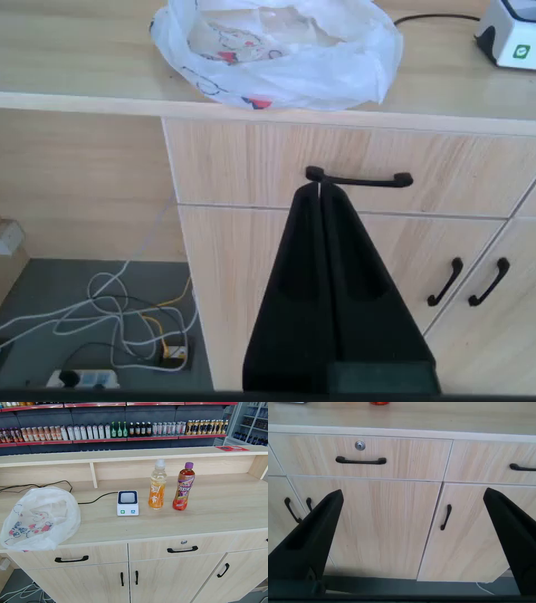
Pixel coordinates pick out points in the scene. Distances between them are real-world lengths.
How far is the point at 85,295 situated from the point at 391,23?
119.4cm

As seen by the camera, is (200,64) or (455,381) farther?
(455,381)

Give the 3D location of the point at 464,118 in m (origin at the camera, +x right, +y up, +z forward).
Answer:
(0.208, 0.088, 0.374)

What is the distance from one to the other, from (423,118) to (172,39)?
25.9 cm

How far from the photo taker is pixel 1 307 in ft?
3.909

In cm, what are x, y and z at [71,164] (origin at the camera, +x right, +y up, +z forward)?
(-52.7, 9.7, 103.0)

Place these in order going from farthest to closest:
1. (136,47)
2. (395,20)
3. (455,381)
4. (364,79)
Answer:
(455,381) → (395,20) → (136,47) → (364,79)

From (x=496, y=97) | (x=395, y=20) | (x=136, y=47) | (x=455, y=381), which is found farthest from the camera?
(x=455, y=381)

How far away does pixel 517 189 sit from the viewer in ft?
1.433

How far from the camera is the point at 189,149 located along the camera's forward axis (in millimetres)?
410

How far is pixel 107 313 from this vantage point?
1.173 m

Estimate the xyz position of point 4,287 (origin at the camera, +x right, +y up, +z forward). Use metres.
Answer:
(-0.819, -0.271, 1.202)

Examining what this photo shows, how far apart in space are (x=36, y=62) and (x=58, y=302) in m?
0.990

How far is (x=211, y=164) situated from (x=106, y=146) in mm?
671

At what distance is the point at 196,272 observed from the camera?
567 millimetres

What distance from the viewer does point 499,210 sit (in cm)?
46.4

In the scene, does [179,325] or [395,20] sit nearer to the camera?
[395,20]

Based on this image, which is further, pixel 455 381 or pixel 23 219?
pixel 23 219

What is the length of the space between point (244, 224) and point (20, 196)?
0.925 m

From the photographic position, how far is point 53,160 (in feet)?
3.357

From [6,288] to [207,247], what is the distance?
1.036 m

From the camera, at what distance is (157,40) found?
40.1 centimetres

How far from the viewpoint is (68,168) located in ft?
3.420
